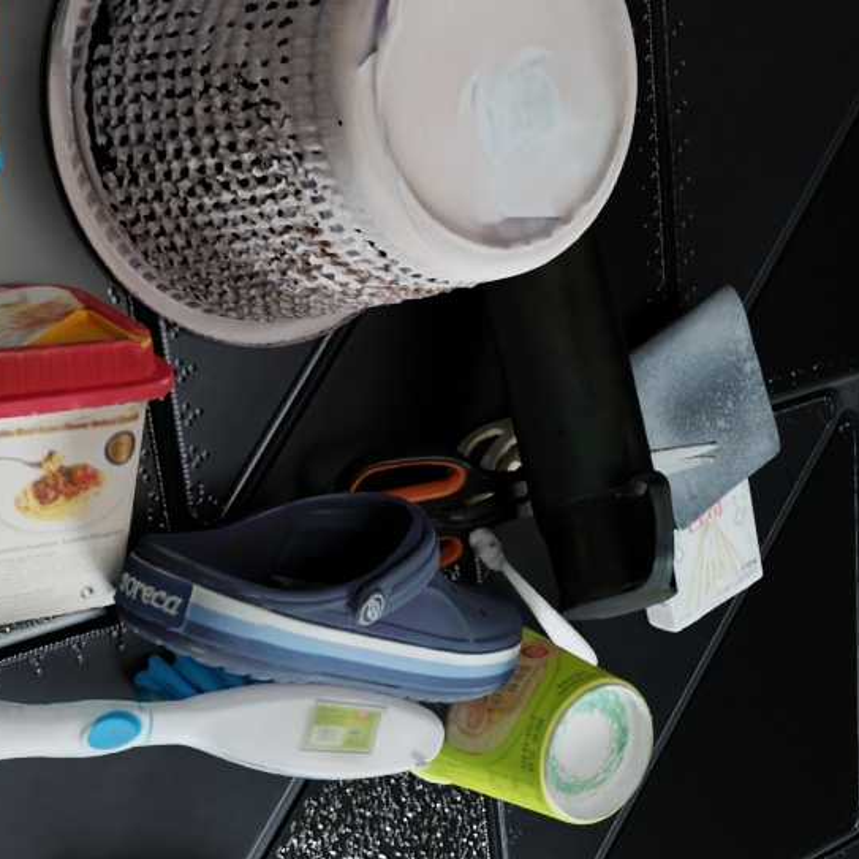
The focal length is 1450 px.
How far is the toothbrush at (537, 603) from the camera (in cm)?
84.2
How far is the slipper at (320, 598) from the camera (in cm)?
69.6
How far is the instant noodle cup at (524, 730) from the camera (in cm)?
80.9
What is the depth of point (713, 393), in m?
0.86
